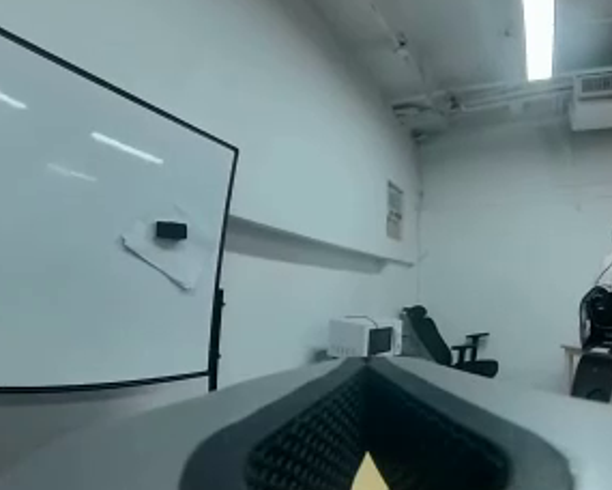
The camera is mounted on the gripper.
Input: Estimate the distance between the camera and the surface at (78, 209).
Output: 0.86 metres
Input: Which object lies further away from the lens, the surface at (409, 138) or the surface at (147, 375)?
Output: The surface at (409, 138)
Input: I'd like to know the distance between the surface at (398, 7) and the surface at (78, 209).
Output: 2.57 metres
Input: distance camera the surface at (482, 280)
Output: 3.16 metres
